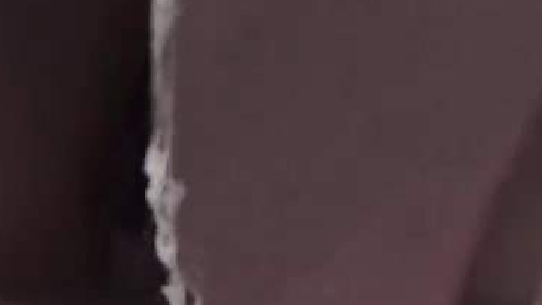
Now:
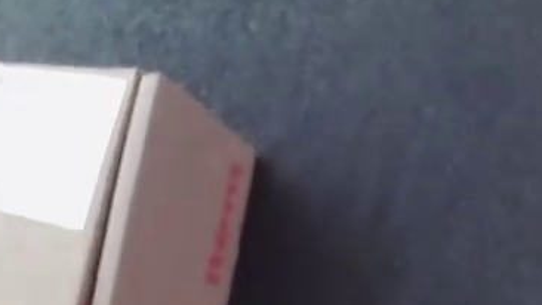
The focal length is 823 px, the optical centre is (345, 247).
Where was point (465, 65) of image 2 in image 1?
out of view
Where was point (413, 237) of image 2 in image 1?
out of view
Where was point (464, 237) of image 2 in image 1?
out of view
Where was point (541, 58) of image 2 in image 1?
out of view
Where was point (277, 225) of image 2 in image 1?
out of view
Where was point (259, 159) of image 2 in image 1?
out of view
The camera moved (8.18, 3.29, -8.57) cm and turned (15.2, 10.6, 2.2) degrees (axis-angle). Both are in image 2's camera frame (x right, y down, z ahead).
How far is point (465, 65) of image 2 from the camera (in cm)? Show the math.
Same point in image 1: out of view, so can't triangulate
Depth by eye ≈ 30.5 cm
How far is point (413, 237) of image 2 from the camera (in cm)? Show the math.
Same point in image 1: out of view, so can't triangulate
Depth by eye ≈ 29.8 cm
